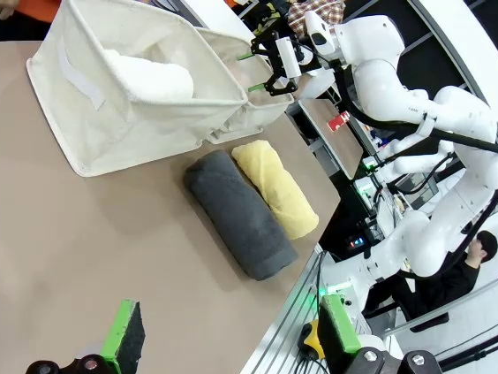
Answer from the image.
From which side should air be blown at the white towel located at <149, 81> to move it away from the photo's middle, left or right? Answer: right
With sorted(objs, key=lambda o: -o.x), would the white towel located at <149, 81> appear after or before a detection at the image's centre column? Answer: after
